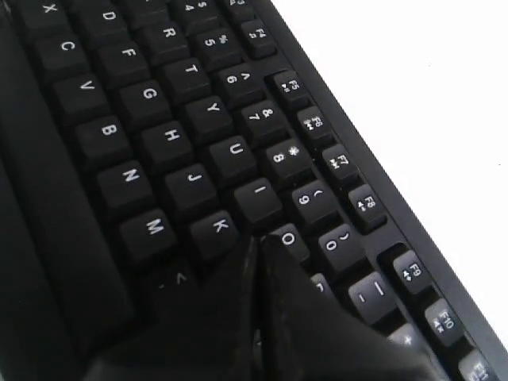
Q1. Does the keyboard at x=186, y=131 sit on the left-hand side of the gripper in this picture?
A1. Yes.

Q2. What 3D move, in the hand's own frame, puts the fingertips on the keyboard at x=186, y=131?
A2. Left by 2.6 cm / up by 3.8 cm / forward by 4.1 cm.

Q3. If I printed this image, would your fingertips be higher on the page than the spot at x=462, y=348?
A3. Yes.

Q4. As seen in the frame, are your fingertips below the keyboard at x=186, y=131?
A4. Yes.

